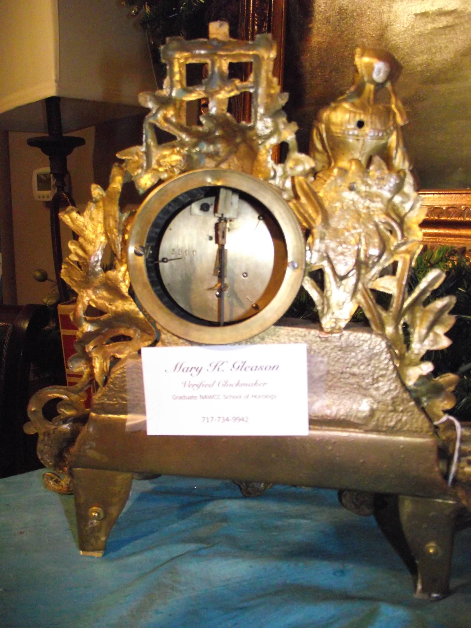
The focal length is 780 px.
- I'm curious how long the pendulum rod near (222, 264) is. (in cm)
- Approx. 5.9 centimeters
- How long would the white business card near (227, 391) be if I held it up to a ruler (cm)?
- Approx. 9.0 centimeters
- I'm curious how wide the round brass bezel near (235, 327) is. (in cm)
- Approx. 9.4 centimeters
